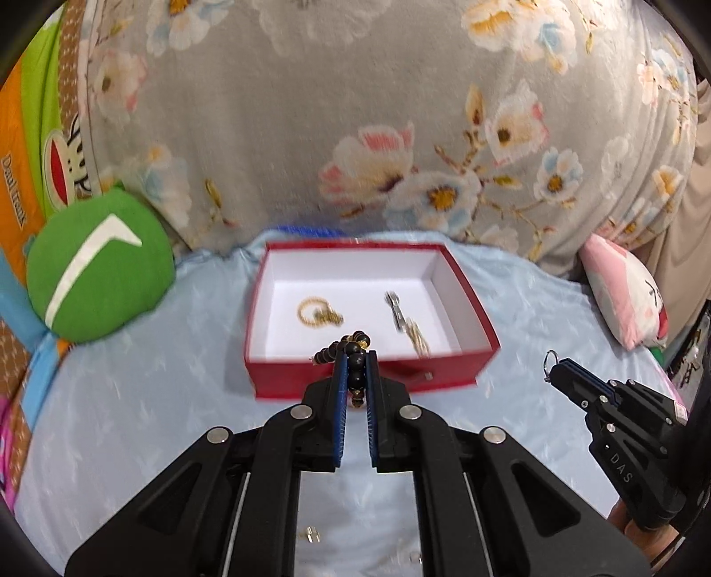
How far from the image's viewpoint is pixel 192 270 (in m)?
0.53

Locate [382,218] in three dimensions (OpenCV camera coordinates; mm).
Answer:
(60, -152, 581)

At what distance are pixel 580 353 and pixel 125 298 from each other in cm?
92.9

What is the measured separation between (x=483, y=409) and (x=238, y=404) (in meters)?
0.34

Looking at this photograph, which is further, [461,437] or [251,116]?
[251,116]

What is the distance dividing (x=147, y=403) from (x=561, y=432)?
622mm

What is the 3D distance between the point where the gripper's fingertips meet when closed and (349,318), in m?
0.33

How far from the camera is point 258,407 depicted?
32.0 cm

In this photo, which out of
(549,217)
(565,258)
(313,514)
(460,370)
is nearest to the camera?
(313,514)

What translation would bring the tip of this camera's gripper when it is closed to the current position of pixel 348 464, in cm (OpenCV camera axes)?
(-0.8, 17.0, 14.1)

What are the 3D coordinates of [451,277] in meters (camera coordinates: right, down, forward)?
(0.171, -0.019, 0.465)

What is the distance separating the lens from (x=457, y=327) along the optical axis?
0.45 meters

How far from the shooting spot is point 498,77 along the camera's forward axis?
1.110 ft

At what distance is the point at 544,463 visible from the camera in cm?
25.5

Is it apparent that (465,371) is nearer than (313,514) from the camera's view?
No

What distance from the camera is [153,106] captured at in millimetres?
304

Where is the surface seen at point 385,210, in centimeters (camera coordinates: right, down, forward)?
(6.3, -16.7, 56.4)

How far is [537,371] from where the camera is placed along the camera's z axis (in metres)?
0.40

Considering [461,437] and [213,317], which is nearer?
[461,437]

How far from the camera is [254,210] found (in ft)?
1.71

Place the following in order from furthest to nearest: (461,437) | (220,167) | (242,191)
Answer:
(242,191) > (220,167) > (461,437)

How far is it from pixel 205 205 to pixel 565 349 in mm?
809

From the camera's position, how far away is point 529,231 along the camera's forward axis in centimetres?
60.6

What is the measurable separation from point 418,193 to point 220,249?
0.46 meters

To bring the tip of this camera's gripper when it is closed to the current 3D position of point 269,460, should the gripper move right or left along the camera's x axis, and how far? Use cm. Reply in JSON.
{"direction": "left", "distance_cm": 2.0}

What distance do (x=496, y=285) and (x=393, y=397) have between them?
1.757ft

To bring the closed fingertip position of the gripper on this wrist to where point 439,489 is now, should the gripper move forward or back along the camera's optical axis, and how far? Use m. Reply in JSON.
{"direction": "back", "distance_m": 0.085}
